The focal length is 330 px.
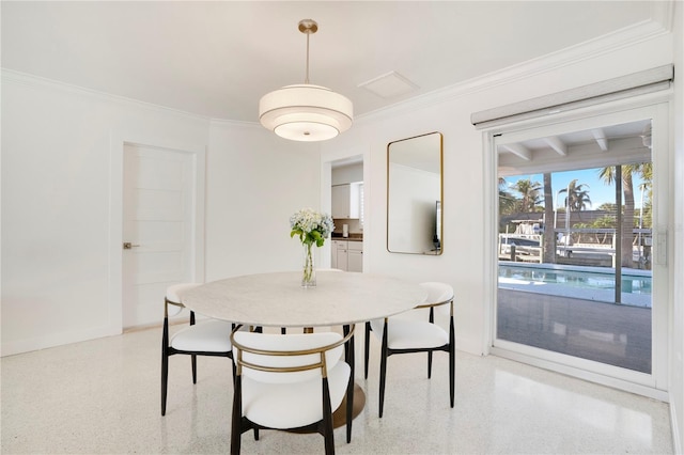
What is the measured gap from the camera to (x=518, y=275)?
2.91 m

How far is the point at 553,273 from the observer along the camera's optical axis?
8.98 ft

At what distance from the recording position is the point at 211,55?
2494 mm

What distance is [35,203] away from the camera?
293cm

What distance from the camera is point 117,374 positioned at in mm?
2484

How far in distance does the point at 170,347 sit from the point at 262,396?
35.3 inches

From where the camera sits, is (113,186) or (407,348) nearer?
(407,348)

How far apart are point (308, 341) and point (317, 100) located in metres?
1.29

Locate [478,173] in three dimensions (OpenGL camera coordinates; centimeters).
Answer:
(121, 48, -293)

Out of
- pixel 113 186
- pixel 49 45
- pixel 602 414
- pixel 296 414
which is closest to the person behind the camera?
pixel 296 414

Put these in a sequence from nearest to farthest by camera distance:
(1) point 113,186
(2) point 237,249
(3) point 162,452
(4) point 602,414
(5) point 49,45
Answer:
(3) point 162,452 → (4) point 602,414 → (5) point 49,45 → (1) point 113,186 → (2) point 237,249

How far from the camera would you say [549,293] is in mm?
2838

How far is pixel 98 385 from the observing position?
91.0 inches

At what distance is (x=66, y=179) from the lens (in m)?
3.09

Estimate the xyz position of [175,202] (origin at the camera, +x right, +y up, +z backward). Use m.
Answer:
(-1.93, 0.29, -3.84)

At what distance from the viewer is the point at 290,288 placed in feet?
6.83

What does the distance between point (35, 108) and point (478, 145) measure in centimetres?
396

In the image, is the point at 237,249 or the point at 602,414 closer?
the point at 602,414

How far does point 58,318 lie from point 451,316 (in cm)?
347

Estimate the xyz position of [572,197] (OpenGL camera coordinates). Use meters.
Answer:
(1.82, 0.24, -2.60)

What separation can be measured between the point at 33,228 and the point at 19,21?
1.68 metres

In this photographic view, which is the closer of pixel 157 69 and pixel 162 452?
pixel 162 452

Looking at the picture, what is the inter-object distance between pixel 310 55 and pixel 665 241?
8.82 ft
